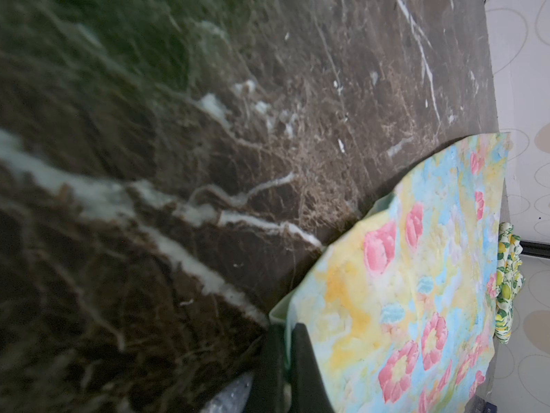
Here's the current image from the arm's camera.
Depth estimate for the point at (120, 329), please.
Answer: The depth is 6.5 cm.
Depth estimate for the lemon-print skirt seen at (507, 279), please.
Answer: The depth is 42.1 cm.
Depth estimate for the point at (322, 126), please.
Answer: The depth is 11.0 cm.
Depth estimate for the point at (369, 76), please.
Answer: The depth is 13.1 cm.
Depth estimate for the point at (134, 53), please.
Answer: The depth is 6.3 cm.
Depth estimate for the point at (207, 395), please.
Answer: The depth is 8.3 cm.
